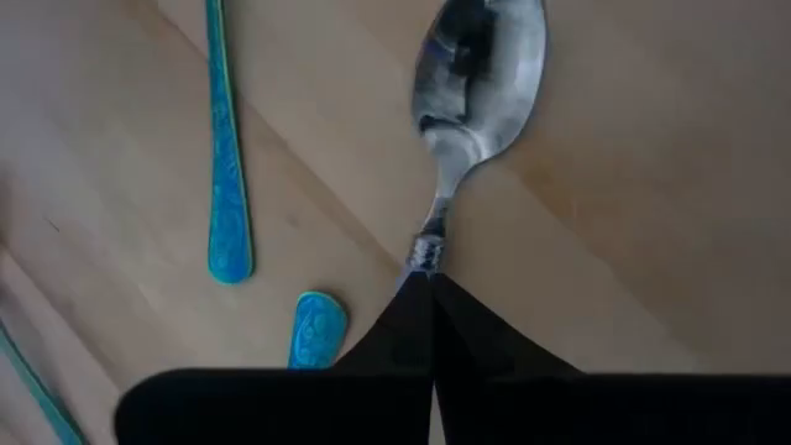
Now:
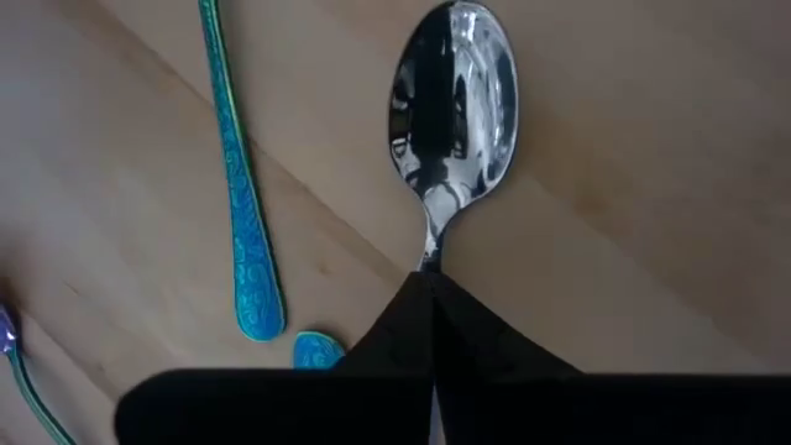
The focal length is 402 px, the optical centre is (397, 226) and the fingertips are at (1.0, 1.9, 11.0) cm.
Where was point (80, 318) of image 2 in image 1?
[56, 254]
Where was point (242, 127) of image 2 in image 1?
[232, 82]
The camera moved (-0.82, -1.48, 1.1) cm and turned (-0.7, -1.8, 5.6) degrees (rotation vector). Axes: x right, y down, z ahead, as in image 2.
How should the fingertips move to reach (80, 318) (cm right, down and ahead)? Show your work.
Same point in image 1: (56, 254)
Lens distortion: small
With the camera's turn undone = (56, 254) rotated by (0.7, 1.8, -5.6) degrees = (82, 280)
Shift in y = 280 − 318 = -38 px
Pixels from centre = 280 − 226 = 54 px
Depth = (focal length × move down − pixels from centre × move ahead) ÷ shift = (402 × (-1.48) − 54 × 1.1) ÷ (-38) = (-594.96 − 59.4) ÷ (-38) = -654.36 ÷ (-38) = 17.2 cm
Right of the camera ≈ -13.7 cm
Down from the camera ≈ 4.0 cm
Offset = (right, down, depth) − fingertips = (-13.7, 4.0, 17.2) − (1.0, 1.9, 11.0) = (-14.7, 2.1, 6.2) cm
Would closing now pinch that exact spot? no
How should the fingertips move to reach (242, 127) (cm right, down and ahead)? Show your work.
Same point in image 1: (232, 82)
Lens distortion: small
With the camera's turn undone = (232, 82) rotated by (0.7, 1.8, -5.6) degrees = (233, 94)
Shift in y = 94 − 127 = -33 px
Pixels from centre = 94 − 226 = -132 px
Depth = (focal length × move down − pixels from centre × move ahead) ÷ shift = (402 × (-1.48) − (-132) × 1.1) ÷ (-33) = (-594.96 − (-145.2)) ÷ (-33) = -449.76 ÷ (-33) = 13.6 cm
Right of the camera = (x − centre x) × depth ÷ focal length = (242 − 397) × 13.6 ÷ 402 = -5.2 cm
Down from the camera = (y − centre y) × depth ÷ focal length = (127 − 226) × 13.6 ÷ 402 = -3.3 cm
Offset = (right, down, depth) − fingertips = (-5.2, -3.3, 13.6) − (1.0, 1.9, 11.0) = (-6.2, -5.2, 2.6) cm
Would closing now pinch that exact spot? no
